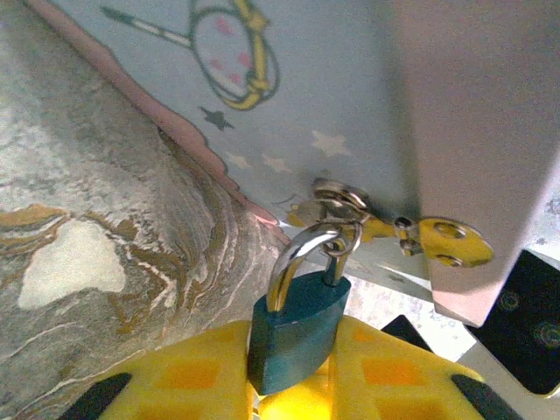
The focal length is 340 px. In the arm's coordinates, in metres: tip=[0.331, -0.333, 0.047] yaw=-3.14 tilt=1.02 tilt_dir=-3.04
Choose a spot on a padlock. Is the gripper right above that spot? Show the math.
Padlock: pixel (297, 328)
Going straight down, the gripper lands at: (206, 303)
Gap right in the image ≈ -0.012 m (measured parallel to the ground, though from here the point appears right of the landing spot)
Gap up in the image ≈ 0.016 m (measured parallel to the ground, though from here the point appears below the landing spot)
Image right, in the arm's axes = (cos(yaw), sin(yaw)) = (cos(-3.14), sin(-3.14)) = (-1.000, -0.002)
Image up, in the arm's axes = (-sin(yaw), cos(yaw)) = (0.002, -1.000)
Move = gap right * image right + gap up * image up = -0.012 * (-1.000, -0.002) + 0.016 * (0.002, -1.000) = (0.012, -0.016) m
Target = tip + move = (0.331, -0.333) + (0.012, -0.016) = (0.343, -0.349) m
Length of the move = sqrt(0.012^2 + (-0.016)^2) = 0.02000 m
Lined up (within 0.02 m)? 0.02000 >= 0.02, so no
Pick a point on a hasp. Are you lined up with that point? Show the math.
Hasp: pixel (337, 197)
Going straight down, the gripper lands at: (206, 303)
Gap right in the image ≈ -0.005 m (measured parallel to the ground, though from here the point appears right of the landing spot)
Gap up in the image ≈ 0.044 m
Image right, in the arm's axes = (cos(yaw), sin(yaw)) = (cos(-3.14), sin(-3.14)) = (-1.000, -0.002)
Image up, in the arm's axes = (-sin(yaw), cos(yaw)) = (0.002, -1.000)
Move = gap right * image right + gap up * image up = -0.005 * (-1.000, -0.002) + 0.044 * (0.002, -1.000) = (0.005, -0.044) m
Target = tip + move = (0.331, -0.333) + (0.005, -0.044) = (0.336, -0.377) m
Length of the move = sqrt(0.005^2 + (-0.044)^2) = 0.044 m
Lined up (within 0.02 m)? 0.044 >= 0.02, so no
